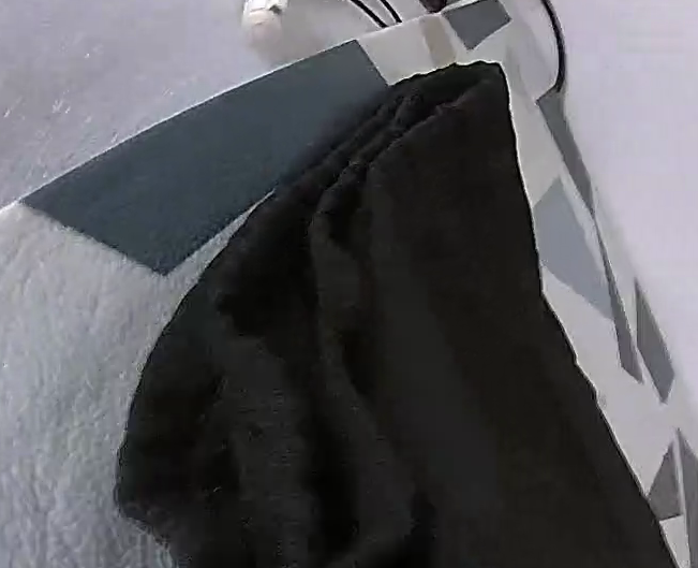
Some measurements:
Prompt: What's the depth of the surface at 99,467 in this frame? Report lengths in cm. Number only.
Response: 13.1

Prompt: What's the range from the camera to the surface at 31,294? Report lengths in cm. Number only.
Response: 13.8

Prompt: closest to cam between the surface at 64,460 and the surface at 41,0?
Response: surface at 64,460

